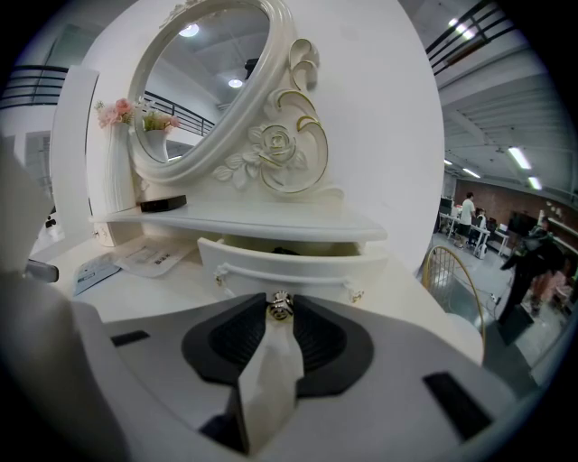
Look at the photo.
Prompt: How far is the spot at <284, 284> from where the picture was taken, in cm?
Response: 11.1 centimetres

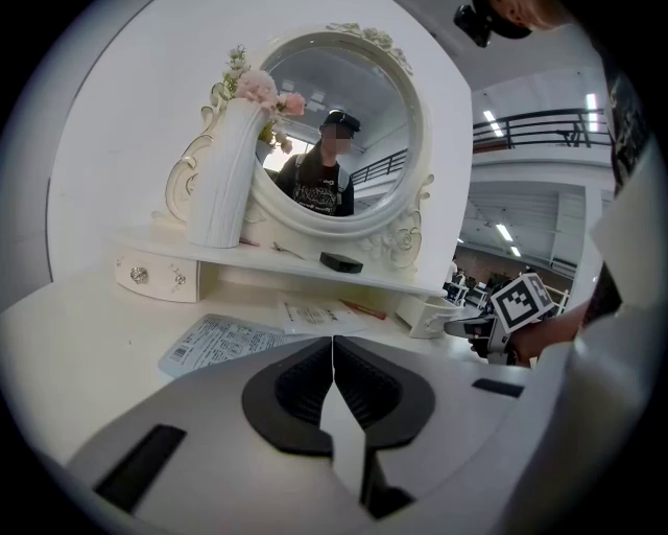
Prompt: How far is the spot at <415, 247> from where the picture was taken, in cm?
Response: 44.4 centimetres

